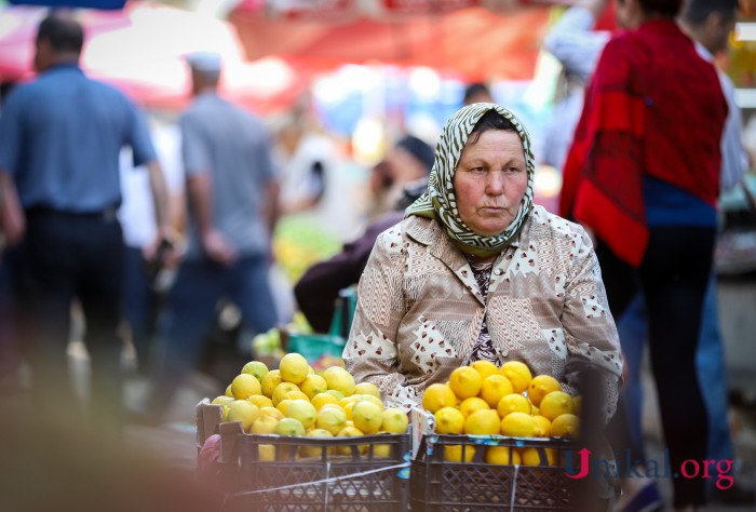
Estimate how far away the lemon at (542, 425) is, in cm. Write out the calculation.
Opposite edges: (539, 414), (539, 437)
Real size ≈ 5.7 cm
Size in pixels = 437 − 414 = 23 px
Focal length ≈ 2500 px
Distance from the camera = focal length × real size / size in pixels = 2500 × 5.7 / 23 = 619.6 cm
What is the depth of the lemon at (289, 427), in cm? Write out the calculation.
Opposite edges: (275, 428), (305, 429)
Real size ≈ 7.3 cm
Size in pixels = √((305 − 275)² + (429 − 428)²) = 30 px
Distance from the camera = focal length × real size / size in pixels = 2500 × 7.3 / 30 = 608.3 cm
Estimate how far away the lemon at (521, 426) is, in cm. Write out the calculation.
Opposite edges: (500, 424), (536, 424)
Real size ≈ 9.2 cm
Size in pixels = 536 − 500 = 36 px
Distance from the camera = focal length × real size / size in pixels = 2500 × 9.2 / 36 = 638.9 cm
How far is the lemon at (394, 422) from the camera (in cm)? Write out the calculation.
Opposite edges: (382, 420), (409, 420)
Real size ≈ 6.7 cm
Size in pixels = 409 − 382 = 27 px
Distance from the camera = focal length × real size / size in pixels = 2500 × 6.7 / 27 = 620.4 cm
